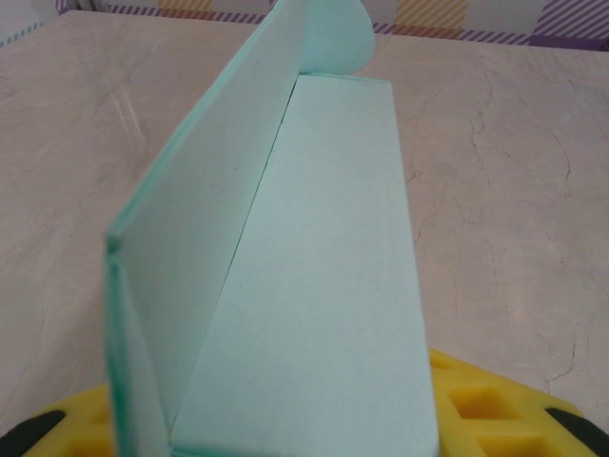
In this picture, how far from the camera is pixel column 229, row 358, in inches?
about 2.4 inches

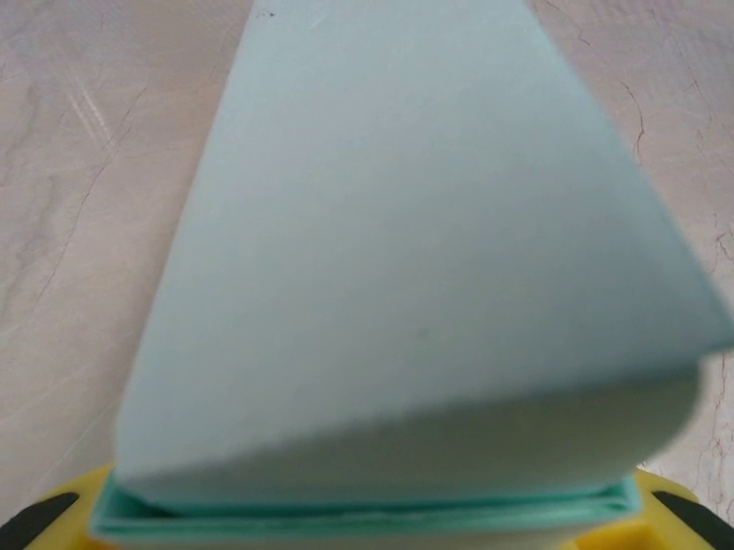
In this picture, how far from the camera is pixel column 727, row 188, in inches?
about 7.8 inches

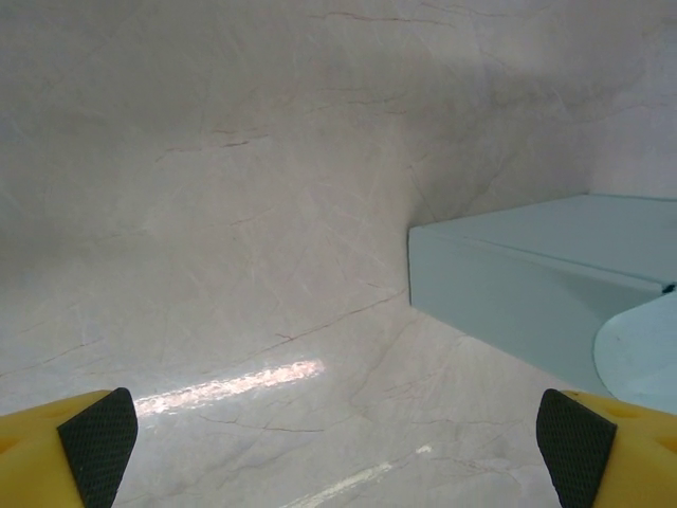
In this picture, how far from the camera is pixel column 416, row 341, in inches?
about 8.3 inches

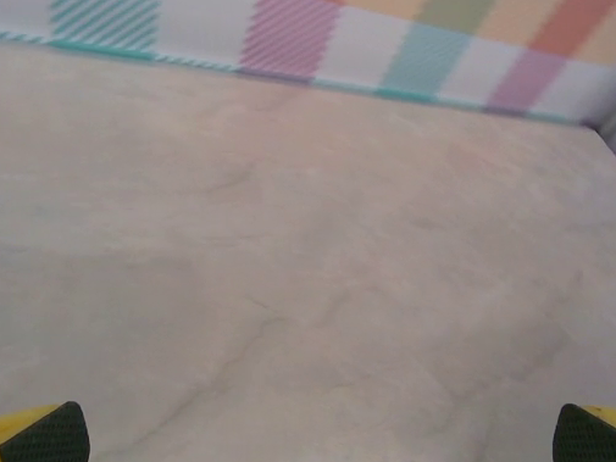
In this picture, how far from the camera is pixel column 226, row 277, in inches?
about 13.3 inches

